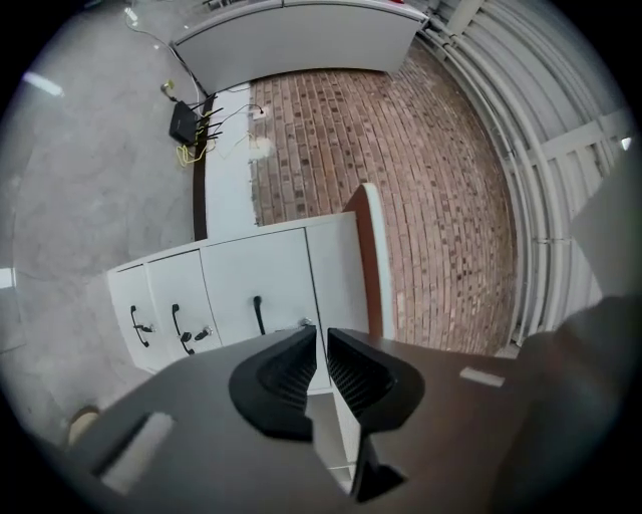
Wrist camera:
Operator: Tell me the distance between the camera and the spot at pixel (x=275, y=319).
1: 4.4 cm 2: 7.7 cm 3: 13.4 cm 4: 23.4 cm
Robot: 4
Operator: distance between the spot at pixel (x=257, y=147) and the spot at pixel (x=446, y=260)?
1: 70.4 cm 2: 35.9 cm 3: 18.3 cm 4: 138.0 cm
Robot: 4
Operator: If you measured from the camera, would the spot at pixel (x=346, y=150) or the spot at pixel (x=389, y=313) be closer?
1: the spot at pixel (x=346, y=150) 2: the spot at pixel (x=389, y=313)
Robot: 2
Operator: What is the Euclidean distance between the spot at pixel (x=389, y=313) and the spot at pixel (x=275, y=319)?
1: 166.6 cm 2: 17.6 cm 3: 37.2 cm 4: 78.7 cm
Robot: 2
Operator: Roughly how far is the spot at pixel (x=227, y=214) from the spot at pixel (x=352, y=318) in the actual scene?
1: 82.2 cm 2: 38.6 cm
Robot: 1
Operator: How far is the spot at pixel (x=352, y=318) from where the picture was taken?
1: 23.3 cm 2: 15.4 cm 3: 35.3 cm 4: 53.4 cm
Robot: 1
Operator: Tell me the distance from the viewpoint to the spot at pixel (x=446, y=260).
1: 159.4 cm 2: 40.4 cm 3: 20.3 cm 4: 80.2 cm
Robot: 4
